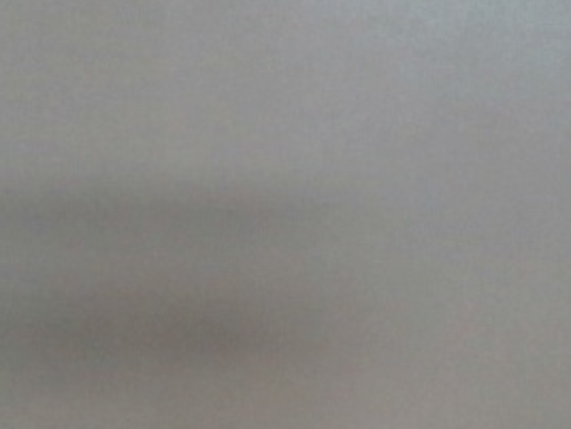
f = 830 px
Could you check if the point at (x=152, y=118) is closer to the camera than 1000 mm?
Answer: Yep.
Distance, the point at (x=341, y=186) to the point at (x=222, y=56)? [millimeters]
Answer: 133
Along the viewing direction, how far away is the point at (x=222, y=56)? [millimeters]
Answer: 626
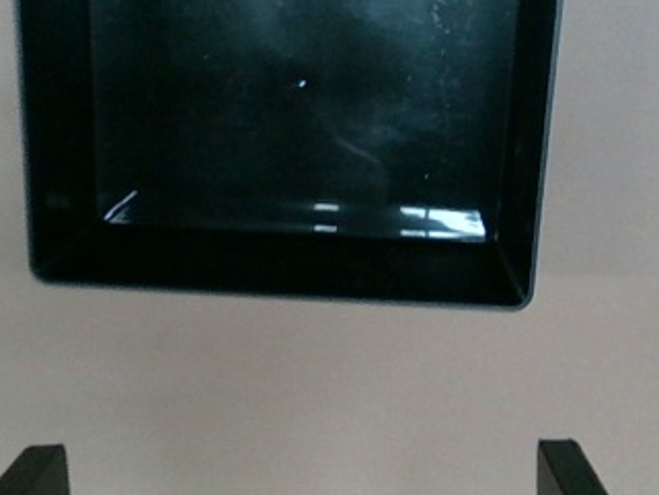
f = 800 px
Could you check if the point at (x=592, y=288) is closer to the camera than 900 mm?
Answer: Yep.
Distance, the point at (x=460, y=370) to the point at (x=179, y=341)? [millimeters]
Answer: 224
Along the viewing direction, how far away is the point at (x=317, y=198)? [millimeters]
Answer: 598
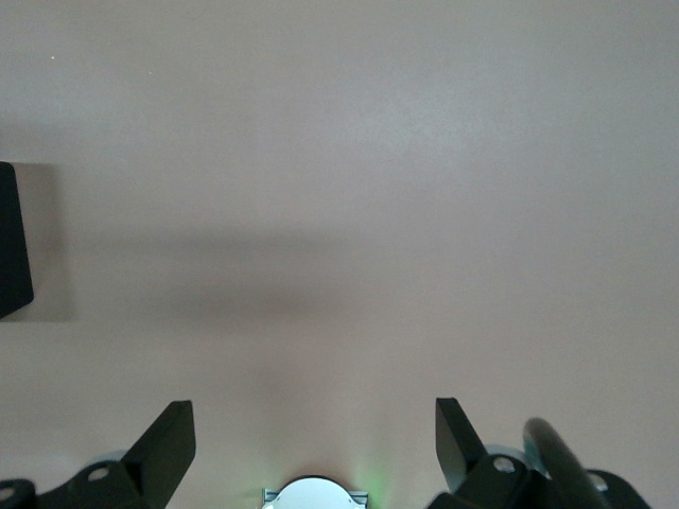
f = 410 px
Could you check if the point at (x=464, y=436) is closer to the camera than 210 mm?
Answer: Yep.
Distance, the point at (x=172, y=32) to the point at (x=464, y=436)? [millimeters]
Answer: 654
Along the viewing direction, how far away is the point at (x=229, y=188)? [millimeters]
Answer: 623
